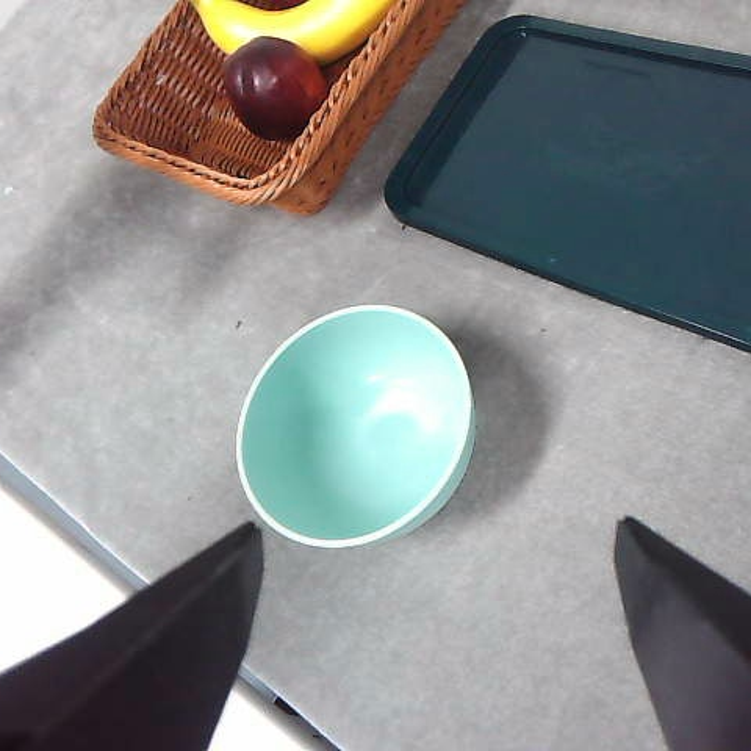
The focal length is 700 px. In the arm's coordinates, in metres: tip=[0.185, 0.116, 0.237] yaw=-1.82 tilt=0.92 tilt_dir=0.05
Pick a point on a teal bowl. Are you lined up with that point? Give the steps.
Teal bowl: pixel (355, 423)
Spot straight below the gripper: (621, 668)
Offset right in the image ≈ -0.123 m
Offset up in the image ≈ 0.123 m
Image right, in the arm's axes = (cos(yaw), sin(yaw)) = (cos(-1.82), sin(-1.82)) = (-0.247, -0.969)
Image up, in the arm's axes = (-sin(yaw), cos(yaw)) = (0.969, -0.247)
Move = offset right × image right + offset up × image up = -0.123 × (-0.247, -0.969) + 0.123 × (0.969, -0.247) = (0.150, 0.089) m
Goal = tip + move = (0.185, 0.116) + (0.150, 0.089) = (0.335, 0.205) m
Distance to move = √(0.150² + 0.089²) = 0.174 m
Lined up (within 0.02 m)? 0.174 ≥ 0.02, so no
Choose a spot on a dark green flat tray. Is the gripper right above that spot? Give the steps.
Dark green flat tray: pixel (661, 174)
Spot straight below the gripper: (621, 668)
Offset right in the image ≈ 0.052 m
Offset up in the image ≈ 0.246 m
Image right, in the arm's axes = (cos(yaw), sin(yaw)) = (cos(-1.82), sin(-1.82)) = (-0.247, -0.969)
Image up, in the arm's axes = (-sin(yaw), cos(yaw)) = (0.969, -0.247)
Move = offset right × image right + offset up × image up = 0.052 × (-0.247, -0.969) + 0.246 × (0.969, -0.247) = (0.226, -0.111) m
Goal = tip + move = (0.185, 0.116) + (0.226, -0.111) = (0.411, 0.005) m
Distance to move = √(0.226² + (-0.111)²) = 0.252 m
Lined up (within 0.02 m)? 0.252 ≥ 0.02, so no
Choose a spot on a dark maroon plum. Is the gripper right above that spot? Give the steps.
Dark maroon plum: pixel (276, 88)
Spot straight below the gripper: (621, 668)
Offset right in the image ≈ -0.161 m
Offset up in the image ≈ 0.330 m
Image right, in the arm's axes = (cos(yaw), sin(yaw)) = (cos(-1.82), sin(-1.82)) = (-0.247, -0.969)
Image up, in the arm's axes = (-sin(yaw), cos(yaw)) = (0.969, -0.247)
Move = offset right × image right + offset up × image up = -0.161 × (-0.247, -0.969) + 0.330 × (0.969, -0.247) = (0.360, 0.074) m
Goal = tip + move = (0.185, 0.116) + (0.360, 0.074) = (0.545, 0.190) m
Distance to move = √(0.360² + 0.074²) = 0.368 m
Lined up (within 0.02 m)? 0.368 ≥ 0.02, so no
